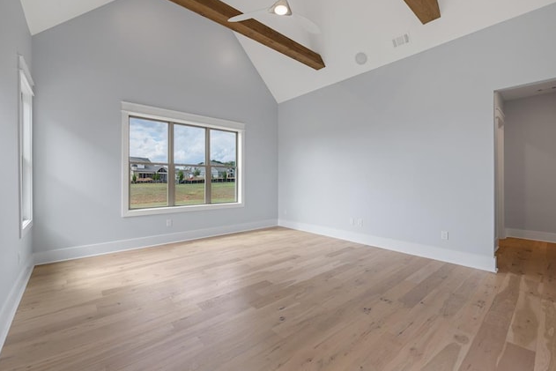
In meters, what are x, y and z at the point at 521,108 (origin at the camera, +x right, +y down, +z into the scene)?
(4.56, -1.44, 4.60)

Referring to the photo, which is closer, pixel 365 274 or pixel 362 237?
pixel 365 274

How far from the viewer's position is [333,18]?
3965 millimetres

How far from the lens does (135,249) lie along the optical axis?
4.06 m

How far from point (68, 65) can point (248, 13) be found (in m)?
2.79

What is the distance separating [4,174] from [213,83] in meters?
3.67

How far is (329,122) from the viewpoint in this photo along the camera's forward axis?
16.5 feet

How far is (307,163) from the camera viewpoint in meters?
5.50

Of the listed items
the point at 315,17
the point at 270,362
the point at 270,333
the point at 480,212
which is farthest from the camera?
the point at 315,17

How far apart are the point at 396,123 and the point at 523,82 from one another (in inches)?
59.0

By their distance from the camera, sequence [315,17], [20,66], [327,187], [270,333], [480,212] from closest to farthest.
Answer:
[270,333], [20,66], [480,212], [315,17], [327,187]

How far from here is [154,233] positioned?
4.32 meters

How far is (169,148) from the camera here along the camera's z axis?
181 inches

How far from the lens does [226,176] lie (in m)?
5.51

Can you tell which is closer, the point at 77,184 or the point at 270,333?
the point at 270,333

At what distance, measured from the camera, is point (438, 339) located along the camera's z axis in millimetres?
1782

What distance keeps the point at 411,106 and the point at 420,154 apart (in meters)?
0.77

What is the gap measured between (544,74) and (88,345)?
5012mm

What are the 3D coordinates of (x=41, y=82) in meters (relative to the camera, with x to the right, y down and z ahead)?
(-3.17, -1.38, 3.34)

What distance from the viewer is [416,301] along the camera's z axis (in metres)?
2.35

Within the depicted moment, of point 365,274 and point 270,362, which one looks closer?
point 270,362

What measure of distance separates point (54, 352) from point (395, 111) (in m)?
4.75

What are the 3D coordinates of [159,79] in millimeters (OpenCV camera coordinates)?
(-2064, -1839, 4309)
